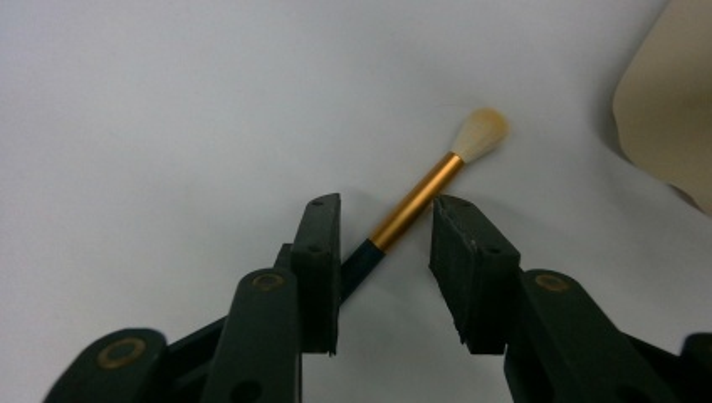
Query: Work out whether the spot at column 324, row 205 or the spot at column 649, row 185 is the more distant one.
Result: the spot at column 649, row 185
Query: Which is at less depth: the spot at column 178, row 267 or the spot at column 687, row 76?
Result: the spot at column 687, row 76
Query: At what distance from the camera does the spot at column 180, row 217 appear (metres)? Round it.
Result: 0.11 m
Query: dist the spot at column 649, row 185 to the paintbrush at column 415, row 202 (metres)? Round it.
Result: 0.07 m
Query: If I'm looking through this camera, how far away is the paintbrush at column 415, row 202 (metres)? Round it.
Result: 0.11 m
